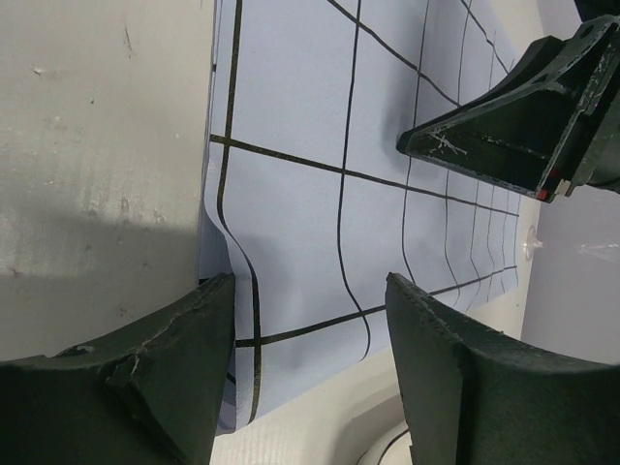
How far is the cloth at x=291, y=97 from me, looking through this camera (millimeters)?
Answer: I'd estimate 177 millimetres.
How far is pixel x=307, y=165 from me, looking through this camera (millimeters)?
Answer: I'd estimate 191 millimetres.
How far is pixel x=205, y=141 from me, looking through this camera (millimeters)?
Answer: I'd estimate 144 millimetres.
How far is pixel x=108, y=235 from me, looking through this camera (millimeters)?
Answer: I'd estimate 120 millimetres.
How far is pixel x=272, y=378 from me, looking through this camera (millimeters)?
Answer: I'd estimate 168 millimetres.
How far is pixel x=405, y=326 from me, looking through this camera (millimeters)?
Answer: I'd estimate 118 millimetres.
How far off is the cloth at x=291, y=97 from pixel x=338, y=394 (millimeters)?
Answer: ~177 millimetres
